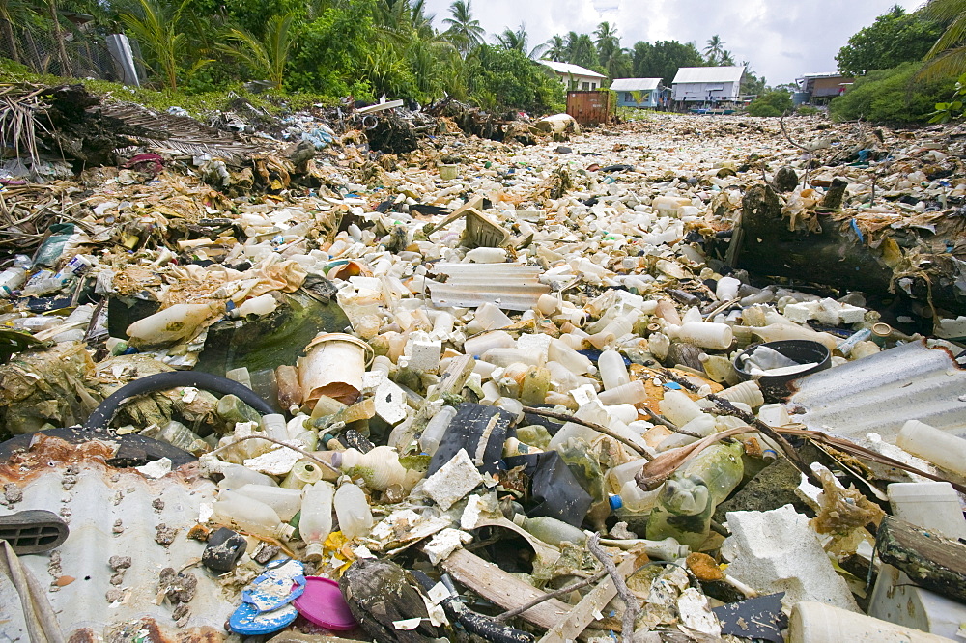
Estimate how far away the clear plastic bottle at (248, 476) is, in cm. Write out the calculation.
Edge pixels: (219, 485), (275, 481)
Physical size: about 19.2 cm
Size in pixels = sqrt((275 - 219)^2 + (485 - 481)^2) = 56 px
Focal length: about 500 px
Depth = focal length * physical size / size in pixels = 500 * 19.2 / 56 = 171.4 cm
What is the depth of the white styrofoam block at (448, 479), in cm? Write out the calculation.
Edge pixels: (426, 496), (470, 457)
Physical size: about 19.1 cm
Size in pixels = sqrt((470 - 426)^2 + (496 - 457)^2) = 59 px
Depth = focal length * physical size / size in pixels = 500 * 19.1 / 59 = 161.9 cm
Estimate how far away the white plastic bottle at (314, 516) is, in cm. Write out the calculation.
Edge pixels: (318, 480), (313, 561)
Physical size: about 24.8 cm
Size in pixels = sqrt((318 - 313)^2 + (561 - 480)^2) = 81 px
Depth = focal length * physical size / size in pixels = 500 * 24.8 / 81 = 153.1 cm
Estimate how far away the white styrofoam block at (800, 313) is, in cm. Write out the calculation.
Edge pixels: (783, 313), (811, 313)
Physical size: about 18.3 cm
Size in pixels = 811 - 783 = 28 px
Depth = focal length * physical size / size in pixels = 500 * 18.3 / 28 = 326.8 cm
